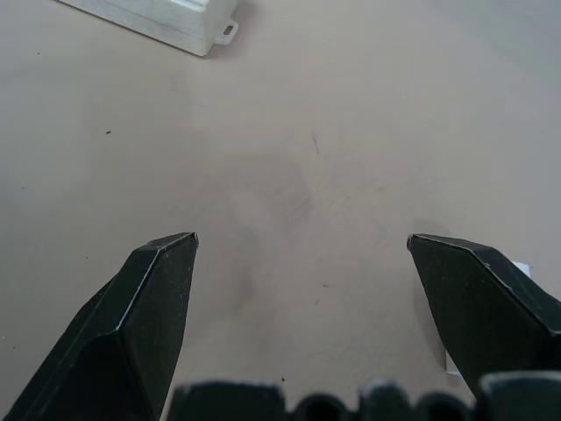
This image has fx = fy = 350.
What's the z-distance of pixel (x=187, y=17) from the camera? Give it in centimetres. 18.5
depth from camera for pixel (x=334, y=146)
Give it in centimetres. 19.8
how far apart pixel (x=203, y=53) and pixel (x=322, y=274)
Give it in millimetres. 142
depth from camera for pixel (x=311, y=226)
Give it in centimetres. 17.5
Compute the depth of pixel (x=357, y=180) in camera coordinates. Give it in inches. 7.5
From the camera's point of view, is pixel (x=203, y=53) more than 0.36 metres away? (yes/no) no
